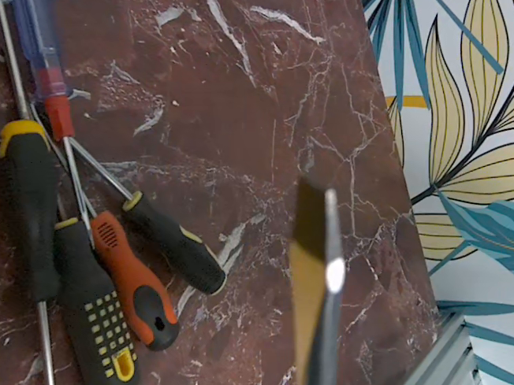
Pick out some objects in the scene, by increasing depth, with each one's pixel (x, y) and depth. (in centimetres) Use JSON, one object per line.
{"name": "orange black screwdriver", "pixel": [148, 309], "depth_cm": 30.7}
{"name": "black yellow screwdriver", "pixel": [186, 253], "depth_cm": 34.3}

